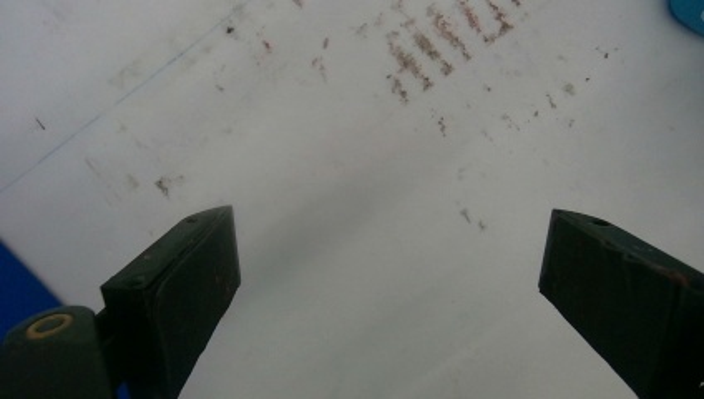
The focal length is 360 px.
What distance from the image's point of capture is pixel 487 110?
17.7cm

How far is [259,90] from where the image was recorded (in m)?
0.168

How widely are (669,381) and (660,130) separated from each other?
0.176 m

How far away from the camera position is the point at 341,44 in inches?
6.55

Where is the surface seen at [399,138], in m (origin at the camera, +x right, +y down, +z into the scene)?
(0.023, -0.030, 0.176)

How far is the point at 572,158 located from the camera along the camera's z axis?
184 millimetres

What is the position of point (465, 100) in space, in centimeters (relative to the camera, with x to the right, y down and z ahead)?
(5.5, -4.8, 17.5)

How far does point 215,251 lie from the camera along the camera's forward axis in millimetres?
83

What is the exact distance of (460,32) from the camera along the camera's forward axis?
16.9cm

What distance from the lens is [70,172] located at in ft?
0.551

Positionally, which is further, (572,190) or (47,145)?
(572,190)

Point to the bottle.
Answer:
[686, 14]

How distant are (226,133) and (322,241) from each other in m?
0.070

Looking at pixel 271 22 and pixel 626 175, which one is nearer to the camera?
pixel 271 22

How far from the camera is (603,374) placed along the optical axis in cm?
20.2

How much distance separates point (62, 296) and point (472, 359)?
214 millimetres

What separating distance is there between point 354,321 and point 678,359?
0.475 ft
